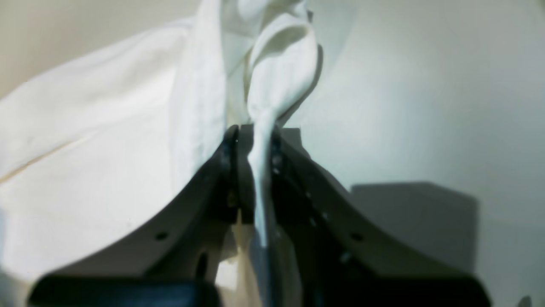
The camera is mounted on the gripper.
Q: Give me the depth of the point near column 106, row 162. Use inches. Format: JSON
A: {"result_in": 7.2}
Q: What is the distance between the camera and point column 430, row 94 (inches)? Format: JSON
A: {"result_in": 4.2}
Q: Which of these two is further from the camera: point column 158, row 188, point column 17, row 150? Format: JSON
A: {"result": "point column 17, row 150"}
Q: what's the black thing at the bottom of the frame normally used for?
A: It's a gripper, used for grasping and holding objects.
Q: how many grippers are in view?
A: There is one gripper in view.
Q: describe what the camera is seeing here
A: A dark gripper pinches a bunched-up piece of pale cloth above a plain light grey surface, with more of the cloth spread out on the left.
